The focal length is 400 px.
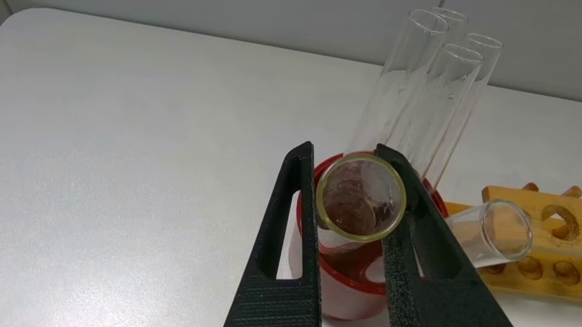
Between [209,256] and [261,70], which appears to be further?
[261,70]

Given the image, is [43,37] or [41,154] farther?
[43,37]

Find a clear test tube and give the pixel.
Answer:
[359,197]

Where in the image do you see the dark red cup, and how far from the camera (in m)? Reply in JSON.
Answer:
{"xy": [344, 296], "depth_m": 0.197}

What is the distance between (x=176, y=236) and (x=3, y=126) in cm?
17.0

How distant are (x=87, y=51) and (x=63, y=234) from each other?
182 millimetres

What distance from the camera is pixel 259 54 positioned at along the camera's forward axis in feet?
1.296

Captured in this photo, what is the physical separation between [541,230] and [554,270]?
0.318 feet

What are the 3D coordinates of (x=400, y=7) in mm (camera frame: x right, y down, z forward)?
(96, -137, 348)

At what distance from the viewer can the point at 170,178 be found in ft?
1.018

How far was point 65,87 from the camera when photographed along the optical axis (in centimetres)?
35.0

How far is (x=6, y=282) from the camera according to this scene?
258mm

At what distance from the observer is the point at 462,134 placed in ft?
1.175

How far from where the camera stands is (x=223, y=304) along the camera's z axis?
262mm

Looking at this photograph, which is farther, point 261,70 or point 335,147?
point 261,70

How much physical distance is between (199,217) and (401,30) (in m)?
0.239

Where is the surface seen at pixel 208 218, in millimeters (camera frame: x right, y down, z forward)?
(-60, 40, 295)

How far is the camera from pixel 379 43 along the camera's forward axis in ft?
1.248

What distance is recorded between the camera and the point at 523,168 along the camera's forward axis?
34.6 centimetres
